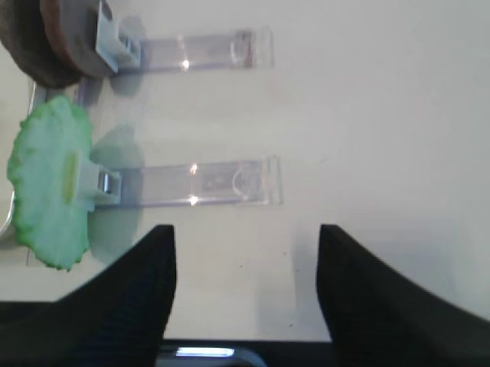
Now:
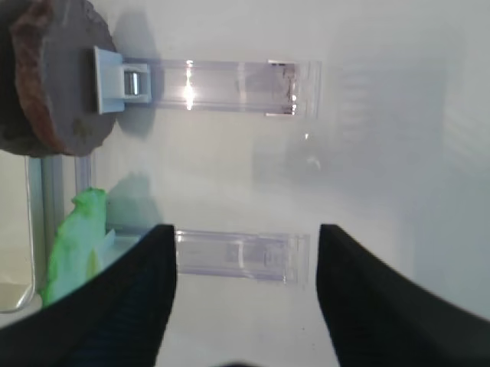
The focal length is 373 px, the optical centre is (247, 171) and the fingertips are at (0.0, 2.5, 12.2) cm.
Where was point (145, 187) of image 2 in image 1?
[130, 135]
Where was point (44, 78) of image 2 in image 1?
out of view
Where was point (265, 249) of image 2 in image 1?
[240, 174]
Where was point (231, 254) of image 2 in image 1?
[208, 183]
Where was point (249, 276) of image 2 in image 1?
[227, 202]
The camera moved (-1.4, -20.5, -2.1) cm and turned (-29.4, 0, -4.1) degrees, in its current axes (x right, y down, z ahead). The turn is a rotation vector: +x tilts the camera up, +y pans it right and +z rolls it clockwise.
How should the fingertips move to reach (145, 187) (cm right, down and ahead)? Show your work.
Match in image 1: (130, 135)
Lens distortion: small
Corrected for the turn = (130, 135) rotated by (29.4, 0, 4.1) degrees = (116, -101)
Disparity in y = -101 − 187 = -288 px
Pixels from centre = -101 − 171 = -272 px
Depth = (focal length × move down − pixels from centre × move ahead) / disparity = (373 × (-20.5) − (-272) × (-2.1)) / (-288) = (-7646.5 − 571.2) / (-288) = -8217.7 / (-288) = 28.5 cm
Right of the camera = (x − centre x) × depth / focal length = (145 − 247) × 28.5 / 373 = -7.8 cm
Down from the camera = (y − centre y) × depth / focal length = (187 − 171) × 28.5 / 373 = 1.2 cm
From the fingertips = (right, down, depth) − fingertips = (-7.8, 1.2, 28.5) − (0.0, 2.5, 12.2) = (-7.8, -1.3, 16.3) cm
Is that point where the fingertips would close? no
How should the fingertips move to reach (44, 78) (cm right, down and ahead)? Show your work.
Match in image 1: out of view, so can't triangulate
Depth ≈ 18.2 cm
Right of the camera = (x − centre x) × depth / focal length = (44 − 247) × 18.2 / 373 = -9.9 cm
Down from the camera = (y − centre y) × depth / focal length = (78 − 171) × 18.2 / 373 = -4.5 cm
From the fingertips = (right, down, depth) − fingertips = (-9.9, -4.5, 18.2) − (0.0, 2.5, 12.2) = (-9.9, -7.0, 6.0) cm
Is that point where the fingertips would close? no
